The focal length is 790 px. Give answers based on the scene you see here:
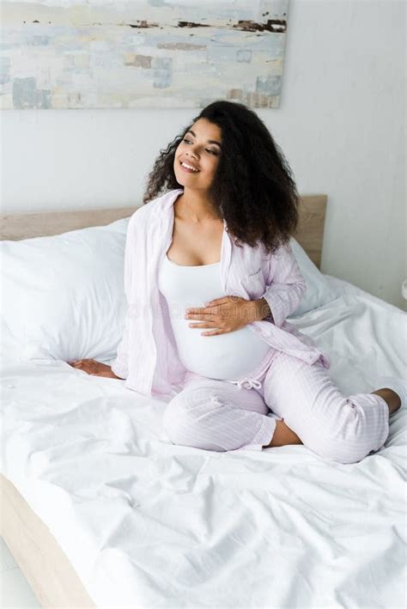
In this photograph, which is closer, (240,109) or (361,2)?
(240,109)

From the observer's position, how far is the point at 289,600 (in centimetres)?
125

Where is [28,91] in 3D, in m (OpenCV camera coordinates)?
(-0.52, -0.63, 2.35)

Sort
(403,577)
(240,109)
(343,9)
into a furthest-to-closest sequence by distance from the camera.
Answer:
1. (343,9)
2. (240,109)
3. (403,577)

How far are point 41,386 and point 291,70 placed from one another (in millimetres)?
1539

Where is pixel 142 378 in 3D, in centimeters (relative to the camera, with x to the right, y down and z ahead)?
(-15, 19, 199)

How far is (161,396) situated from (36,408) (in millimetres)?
322

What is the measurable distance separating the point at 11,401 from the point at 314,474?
0.75 metres

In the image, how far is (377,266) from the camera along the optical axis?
3395 millimetres

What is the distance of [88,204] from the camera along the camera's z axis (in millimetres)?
2592

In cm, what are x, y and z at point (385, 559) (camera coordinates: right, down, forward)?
(31, 44, 137)

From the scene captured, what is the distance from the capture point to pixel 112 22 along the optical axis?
95.0 inches

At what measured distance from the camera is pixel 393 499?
5.16 feet

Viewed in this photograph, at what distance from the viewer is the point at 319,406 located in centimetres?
183

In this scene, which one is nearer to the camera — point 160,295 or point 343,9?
point 160,295

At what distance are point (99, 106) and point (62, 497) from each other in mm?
1387

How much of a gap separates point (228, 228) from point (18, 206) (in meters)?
0.84

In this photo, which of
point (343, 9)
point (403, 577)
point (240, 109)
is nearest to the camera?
point (403, 577)

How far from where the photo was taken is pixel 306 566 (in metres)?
1.34

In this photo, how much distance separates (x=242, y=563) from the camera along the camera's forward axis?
134 centimetres

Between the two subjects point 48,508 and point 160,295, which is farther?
point 160,295

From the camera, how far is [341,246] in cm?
325

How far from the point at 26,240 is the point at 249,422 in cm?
95
